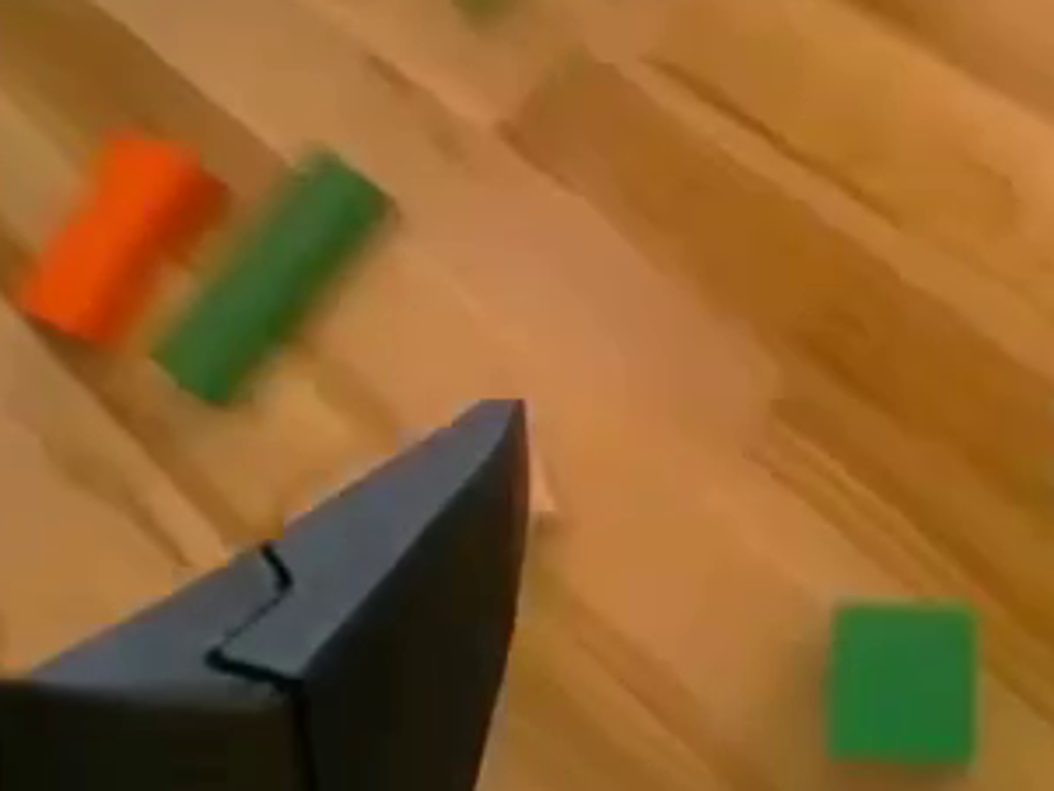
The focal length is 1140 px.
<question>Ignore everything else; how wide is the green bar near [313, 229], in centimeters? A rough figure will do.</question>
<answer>roughly 3 cm</answer>
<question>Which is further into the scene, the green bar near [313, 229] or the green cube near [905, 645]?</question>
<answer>the green bar</answer>
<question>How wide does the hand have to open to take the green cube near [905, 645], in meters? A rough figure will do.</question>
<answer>roughly 0.03 m</answer>
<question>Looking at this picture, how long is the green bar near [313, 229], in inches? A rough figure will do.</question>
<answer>roughly 3 in</answer>
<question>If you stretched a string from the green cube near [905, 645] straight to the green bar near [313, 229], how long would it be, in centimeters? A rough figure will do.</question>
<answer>roughly 20 cm</answer>
